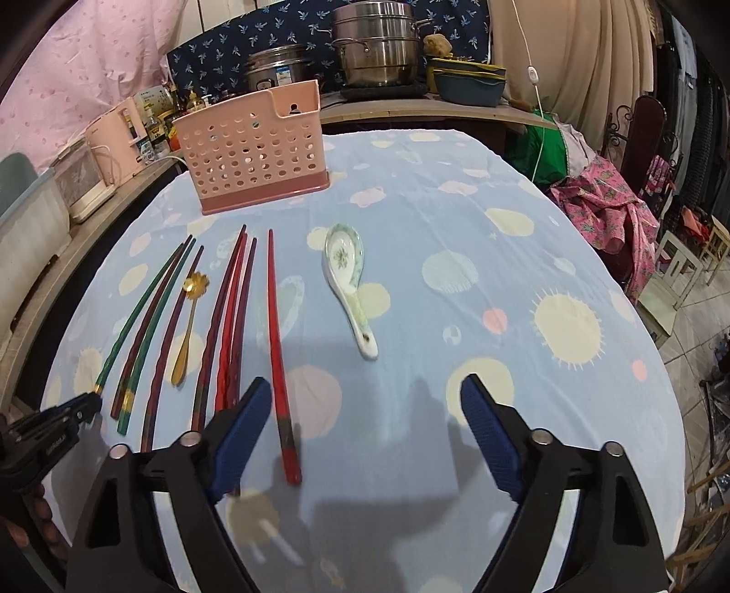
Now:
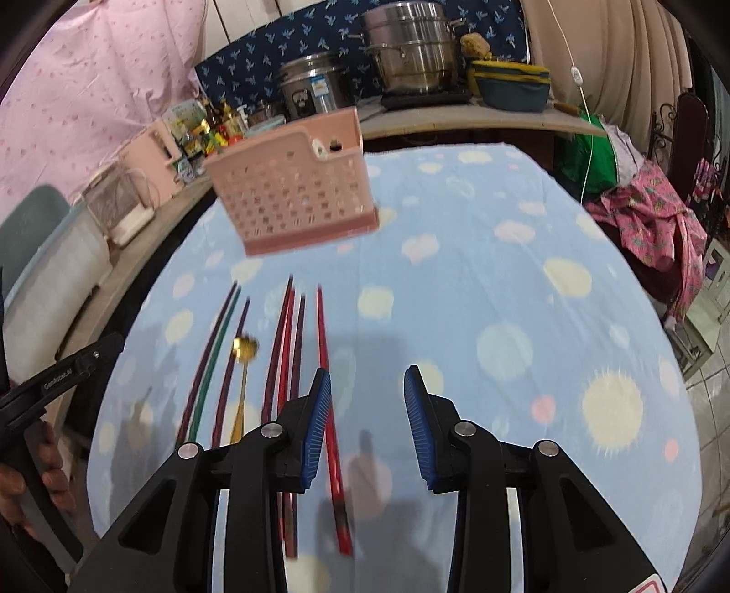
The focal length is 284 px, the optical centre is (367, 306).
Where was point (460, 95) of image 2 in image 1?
[416, 88]
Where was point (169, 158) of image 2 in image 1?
[134, 138]
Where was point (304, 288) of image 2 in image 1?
[256, 232]
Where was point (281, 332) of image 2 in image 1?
[232, 268]
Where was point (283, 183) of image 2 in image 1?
[243, 141]
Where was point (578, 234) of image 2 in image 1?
[520, 192]
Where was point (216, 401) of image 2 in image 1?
[162, 336]
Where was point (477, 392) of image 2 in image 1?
[424, 304]
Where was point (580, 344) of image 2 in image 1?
[525, 270]
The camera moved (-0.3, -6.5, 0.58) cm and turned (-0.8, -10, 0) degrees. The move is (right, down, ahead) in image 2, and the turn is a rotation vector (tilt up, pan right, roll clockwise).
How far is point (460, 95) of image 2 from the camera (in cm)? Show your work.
Same point in image 1: (416, 88)
Lens distortion: too large to triangulate
Depth ≈ 63.0 cm
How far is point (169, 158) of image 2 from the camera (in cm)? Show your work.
Same point in image 1: (134, 138)
Lens distortion: too large to triangulate
Depth ≈ 59.5 cm
